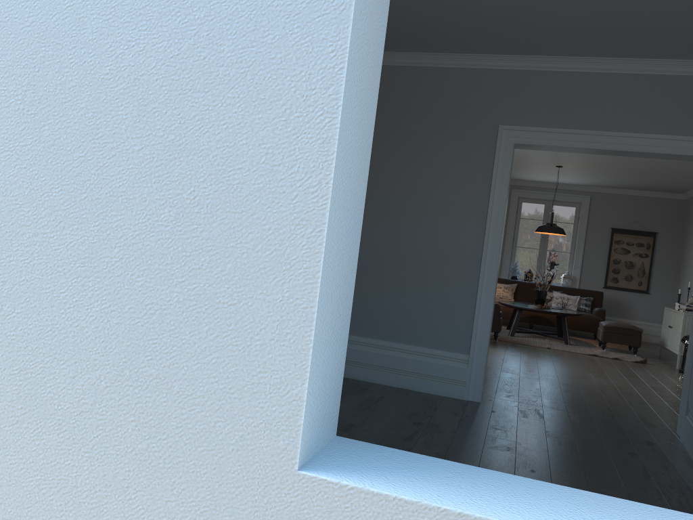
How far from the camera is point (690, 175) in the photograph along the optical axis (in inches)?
348

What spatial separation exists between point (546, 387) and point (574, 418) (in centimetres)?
105

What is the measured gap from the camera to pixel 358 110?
1.01 metres

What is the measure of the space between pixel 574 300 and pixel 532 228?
70.2 inches

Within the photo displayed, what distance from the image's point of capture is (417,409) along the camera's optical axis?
431 cm

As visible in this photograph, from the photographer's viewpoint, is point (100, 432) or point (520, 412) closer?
point (100, 432)

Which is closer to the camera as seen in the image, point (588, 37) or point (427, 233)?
point (588, 37)

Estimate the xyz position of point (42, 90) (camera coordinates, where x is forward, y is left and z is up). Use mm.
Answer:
(1085, 550, 300)

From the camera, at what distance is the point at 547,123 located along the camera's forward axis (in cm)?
467

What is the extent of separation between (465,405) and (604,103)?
253 centimetres

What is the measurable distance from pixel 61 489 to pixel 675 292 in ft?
38.0

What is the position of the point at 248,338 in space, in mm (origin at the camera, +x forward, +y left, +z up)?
(961, 157, -133)

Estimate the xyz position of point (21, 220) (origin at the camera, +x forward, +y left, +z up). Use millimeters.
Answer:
(1095, 592, 65)

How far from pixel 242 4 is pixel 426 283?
409 cm

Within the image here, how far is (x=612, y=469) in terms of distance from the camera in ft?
11.6

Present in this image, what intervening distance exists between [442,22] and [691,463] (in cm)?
335

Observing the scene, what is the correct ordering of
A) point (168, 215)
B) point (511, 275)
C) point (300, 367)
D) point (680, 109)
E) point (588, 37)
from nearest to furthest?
point (300, 367) → point (168, 215) → point (588, 37) → point (680, 109) → point (511, 275)

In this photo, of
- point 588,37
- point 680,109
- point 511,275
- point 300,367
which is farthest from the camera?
point 511,275

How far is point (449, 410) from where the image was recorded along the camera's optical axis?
14.4 feet

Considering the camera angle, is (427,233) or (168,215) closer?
(168,215)

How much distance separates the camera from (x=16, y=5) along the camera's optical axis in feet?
3.63

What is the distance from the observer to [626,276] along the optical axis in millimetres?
11076

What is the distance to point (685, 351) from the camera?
7.67 meters
